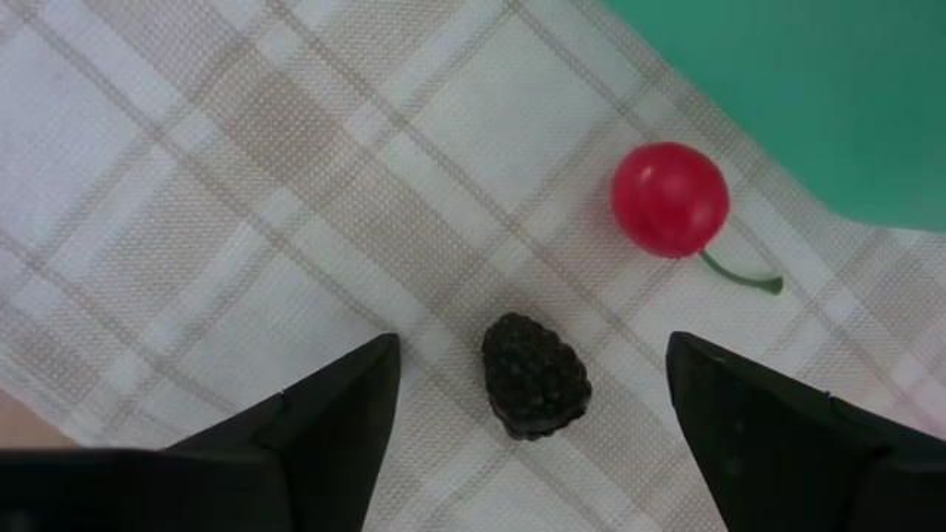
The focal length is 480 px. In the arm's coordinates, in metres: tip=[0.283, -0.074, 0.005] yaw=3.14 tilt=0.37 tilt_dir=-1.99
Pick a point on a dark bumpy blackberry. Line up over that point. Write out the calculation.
Dark bumpy blackberry: pixel (537, 376)
Going straight down, the gripper lands at: (521, 354)
Gap right in the image ≈ 0.001 m
Gap up in the image ≈ -0.003 m
Image right, in the arm's axes = (cos(yaw), sin(yaw)) = (cos(3.14), sin(3.14)) = (-1.000, 0.002)
Image up, in the arm's axes = (-sin(yaw), cos(yaw)) = (-0.002, -1.000)
Move = gap right × image right + gap up × image up = 0.001 × (-1.000, 0.002) + (-0.003) × (-0.002, -1.000) = (-0.001, 0.003) m
Goal = tip + move = (0.283, -0.074) + (-0.001, 0.003) = (0.282, -0.071) m
Length of the move = √((-0.001)² + 0.003²) = 0.003 m
Lined up to begin with (within 0.02 m)? 0.003 < 0.02, so yes
